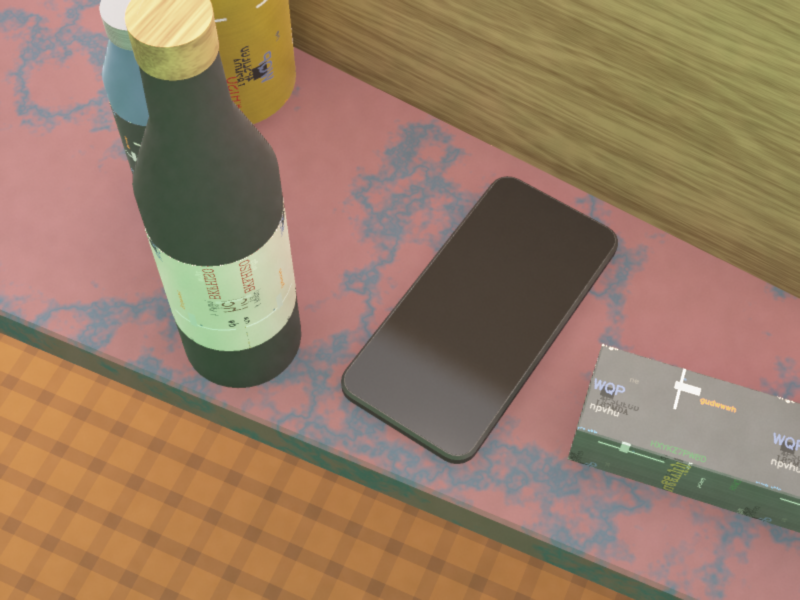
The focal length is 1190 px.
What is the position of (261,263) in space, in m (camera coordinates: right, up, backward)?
(-0.059, 0.016, -0.507)

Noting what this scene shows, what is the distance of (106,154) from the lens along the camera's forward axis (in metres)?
0.665

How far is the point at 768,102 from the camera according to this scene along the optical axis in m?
0.527

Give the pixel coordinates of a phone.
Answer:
(479, 319)

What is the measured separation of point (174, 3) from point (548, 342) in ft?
0.890

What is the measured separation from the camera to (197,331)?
1.796ft

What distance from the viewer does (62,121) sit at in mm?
676

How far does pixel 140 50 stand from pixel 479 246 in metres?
0.261

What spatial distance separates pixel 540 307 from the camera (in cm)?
60.7

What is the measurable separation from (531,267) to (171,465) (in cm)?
77.3

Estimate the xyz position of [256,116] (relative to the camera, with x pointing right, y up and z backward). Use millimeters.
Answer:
(-80, 102, -664)

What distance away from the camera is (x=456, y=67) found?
633 millimetres

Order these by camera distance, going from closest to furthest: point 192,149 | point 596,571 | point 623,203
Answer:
1. point 192,149
2. point 596,571
3. point 623,203

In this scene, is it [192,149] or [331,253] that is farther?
[331,253]

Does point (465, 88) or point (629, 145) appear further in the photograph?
point (465, 88)

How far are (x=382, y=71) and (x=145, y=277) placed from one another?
0.582 ft

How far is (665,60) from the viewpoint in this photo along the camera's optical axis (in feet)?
1.782

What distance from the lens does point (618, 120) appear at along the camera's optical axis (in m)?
0.593
